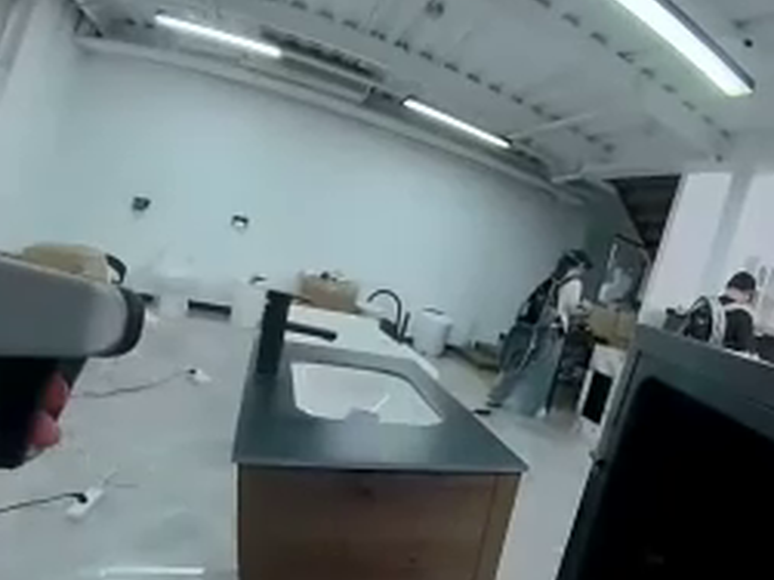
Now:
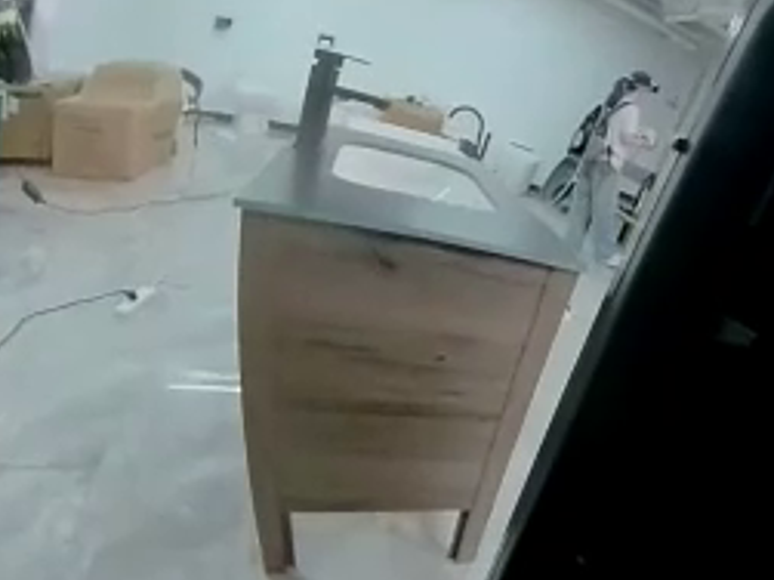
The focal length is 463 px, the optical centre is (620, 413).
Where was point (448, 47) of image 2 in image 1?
[356, 224]
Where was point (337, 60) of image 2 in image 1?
[287, 299]
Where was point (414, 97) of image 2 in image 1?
[328, 273]
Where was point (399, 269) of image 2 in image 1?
[375, 495]
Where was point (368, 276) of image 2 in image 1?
[349, 504]
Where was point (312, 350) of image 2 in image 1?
[304, 569]
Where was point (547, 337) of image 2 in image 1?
[502, 527]
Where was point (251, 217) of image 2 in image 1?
[248, 469]
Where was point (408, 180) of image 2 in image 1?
[353, 391]
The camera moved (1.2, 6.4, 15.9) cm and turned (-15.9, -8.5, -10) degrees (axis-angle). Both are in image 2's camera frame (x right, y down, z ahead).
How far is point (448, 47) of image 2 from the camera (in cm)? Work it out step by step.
Match in image 1: (356, 224)
Lens distortion: too large to triangulate
Depth by eye ≈ 401.1 cm
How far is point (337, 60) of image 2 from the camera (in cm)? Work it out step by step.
Match in image 1: (287, 299)
Lens distortion: too large to triangulate
Depth by eye ≈ 62.2 cm
